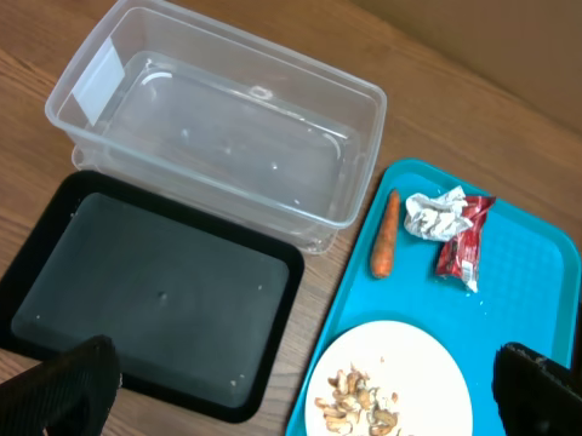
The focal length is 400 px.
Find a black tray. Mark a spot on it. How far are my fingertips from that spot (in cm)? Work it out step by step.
Where the fingertips would meet: pixel (304, 359), depth ≈ 9.5 cm
Black tray: pixel (135, 270), depth ≈ 42.5 cm
Forward = object depth − fingertip depth = 42.5 − 9.5 = 33.0 cm
Right of the fingertips ≈ -18.7 cm
Down from the fingertips ≈ 2.1 cm
Distance = √(forward² + right² + down²) = √(33.0² + (-18.7)² + 2.1²) = 38.0 cm
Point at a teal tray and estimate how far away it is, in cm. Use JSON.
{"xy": [520, 310], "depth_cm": 51.4}
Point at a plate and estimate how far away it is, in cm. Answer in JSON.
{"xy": [388, 349], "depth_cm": 45.3}
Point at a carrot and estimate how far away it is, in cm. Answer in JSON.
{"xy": [383, 252], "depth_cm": 47.3}
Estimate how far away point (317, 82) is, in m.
0.468
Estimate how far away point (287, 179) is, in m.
0.503
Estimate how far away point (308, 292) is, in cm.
46.1
